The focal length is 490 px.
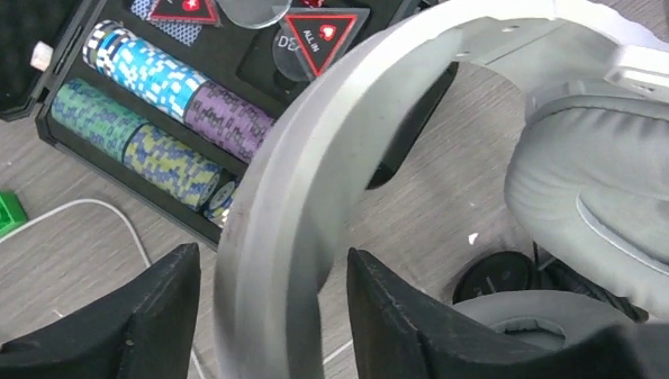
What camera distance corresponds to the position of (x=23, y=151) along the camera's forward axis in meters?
0.414

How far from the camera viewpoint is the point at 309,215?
11.7 cm

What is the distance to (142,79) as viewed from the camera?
1.128ft

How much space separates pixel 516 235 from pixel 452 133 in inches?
3.83

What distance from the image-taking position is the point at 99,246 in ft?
1.355

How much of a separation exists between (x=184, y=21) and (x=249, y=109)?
87 millimetres

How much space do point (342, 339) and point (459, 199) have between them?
0.151 metres

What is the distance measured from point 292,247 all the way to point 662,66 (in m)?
0.104

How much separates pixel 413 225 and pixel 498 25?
28.2 centimetres

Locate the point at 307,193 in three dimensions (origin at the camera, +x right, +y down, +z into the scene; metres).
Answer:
(-0.007, 0.001, 0.114)

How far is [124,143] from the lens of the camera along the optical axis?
0.345 meters

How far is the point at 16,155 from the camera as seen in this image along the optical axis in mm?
414

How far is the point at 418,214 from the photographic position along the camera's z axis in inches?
16.14

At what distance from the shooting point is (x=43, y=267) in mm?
414

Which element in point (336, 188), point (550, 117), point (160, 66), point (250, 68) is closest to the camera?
point (336, 188)

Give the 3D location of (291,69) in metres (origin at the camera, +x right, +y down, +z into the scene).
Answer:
(-0.033, -0.091, 0.370)

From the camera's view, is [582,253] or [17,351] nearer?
[17,351]

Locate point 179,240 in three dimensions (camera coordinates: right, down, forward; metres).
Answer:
(-0.136, 0.044, 0.413)

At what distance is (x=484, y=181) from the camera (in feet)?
1.342

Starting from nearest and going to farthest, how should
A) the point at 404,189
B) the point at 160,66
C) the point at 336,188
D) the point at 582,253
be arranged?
the point at 336,188, the point at 582,253, the point at 160,66, the point at 404,189

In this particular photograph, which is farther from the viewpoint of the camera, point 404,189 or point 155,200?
point 404,189

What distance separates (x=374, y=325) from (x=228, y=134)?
0.869 feet

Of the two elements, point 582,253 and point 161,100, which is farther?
point 161,100
